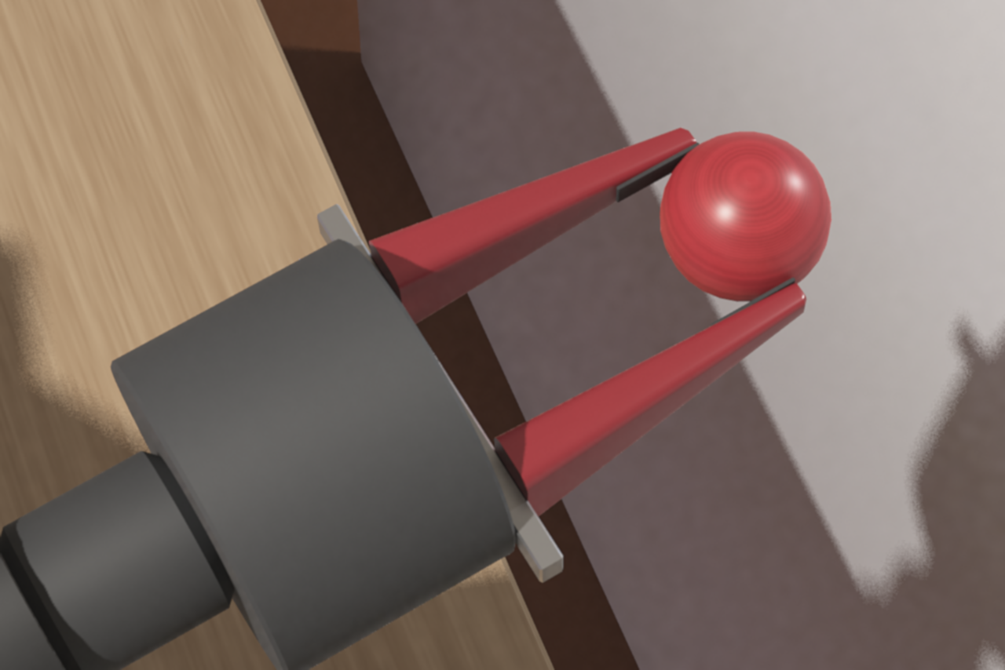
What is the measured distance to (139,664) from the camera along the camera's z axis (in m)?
0.850

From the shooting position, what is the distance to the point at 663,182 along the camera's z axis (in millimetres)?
1313

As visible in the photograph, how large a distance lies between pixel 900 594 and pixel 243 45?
1.335 feet

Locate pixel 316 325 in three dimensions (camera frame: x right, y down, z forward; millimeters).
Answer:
(-40, -2, 538)

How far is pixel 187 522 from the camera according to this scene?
542mm

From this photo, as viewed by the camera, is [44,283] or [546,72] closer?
[44,283]

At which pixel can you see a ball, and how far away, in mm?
(745, 215), 569 mm

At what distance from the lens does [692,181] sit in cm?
57.6

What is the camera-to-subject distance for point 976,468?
1017mm

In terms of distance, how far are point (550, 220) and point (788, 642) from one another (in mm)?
823

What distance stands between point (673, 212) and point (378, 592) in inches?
4.44

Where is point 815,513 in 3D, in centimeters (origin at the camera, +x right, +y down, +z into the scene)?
(15.4, 8.8, 124.7)

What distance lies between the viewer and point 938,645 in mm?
1132

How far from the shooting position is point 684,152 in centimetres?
59.2

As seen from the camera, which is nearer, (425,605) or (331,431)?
(331,431)

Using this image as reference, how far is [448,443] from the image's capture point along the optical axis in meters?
0.533

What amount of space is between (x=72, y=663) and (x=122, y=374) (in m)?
0.063
